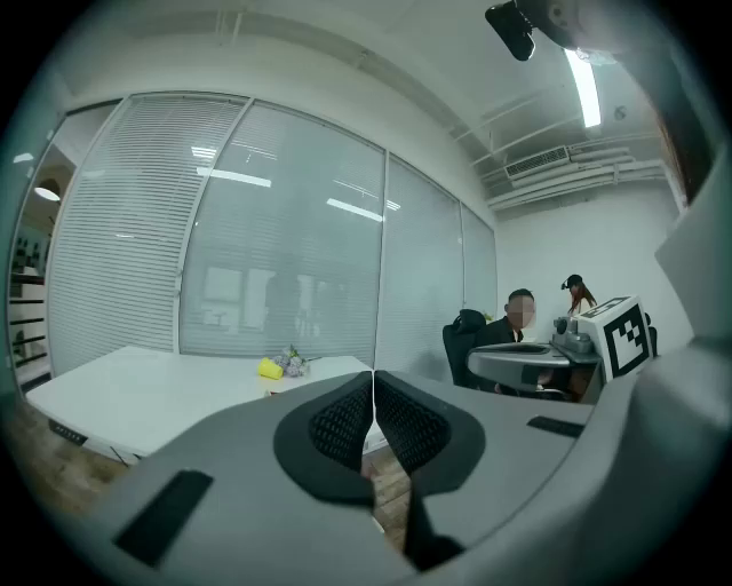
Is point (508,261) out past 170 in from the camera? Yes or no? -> no
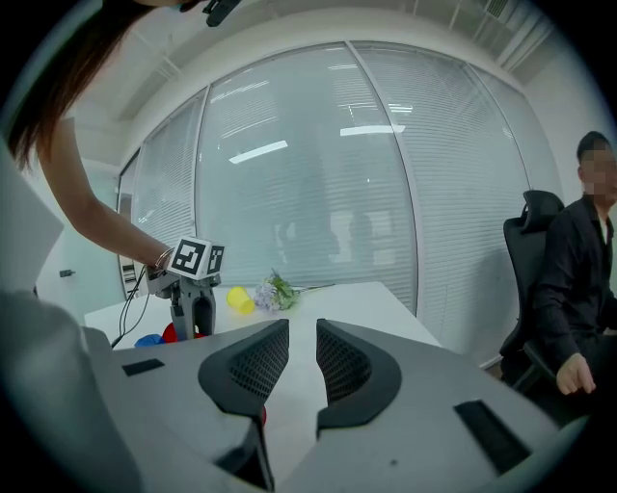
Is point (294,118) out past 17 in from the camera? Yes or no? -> yes
